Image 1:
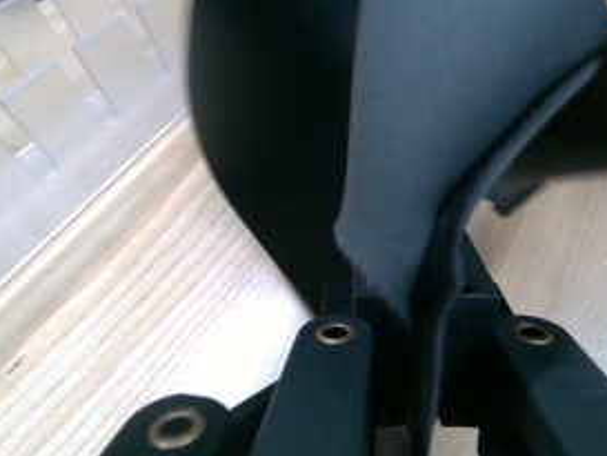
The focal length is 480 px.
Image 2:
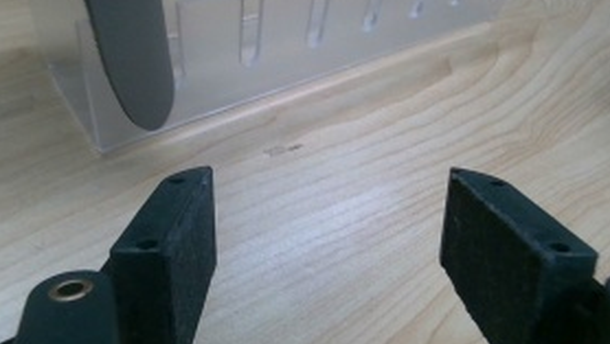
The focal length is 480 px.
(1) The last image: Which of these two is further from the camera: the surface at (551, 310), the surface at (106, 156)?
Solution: the surface at (106, 156)
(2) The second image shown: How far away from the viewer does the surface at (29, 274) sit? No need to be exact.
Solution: 20 cm
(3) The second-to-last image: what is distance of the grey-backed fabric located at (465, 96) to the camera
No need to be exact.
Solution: 6 cm
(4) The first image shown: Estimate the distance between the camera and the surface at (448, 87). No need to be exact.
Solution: 6 cm
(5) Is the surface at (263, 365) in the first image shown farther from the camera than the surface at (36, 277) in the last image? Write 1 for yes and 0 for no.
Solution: 1
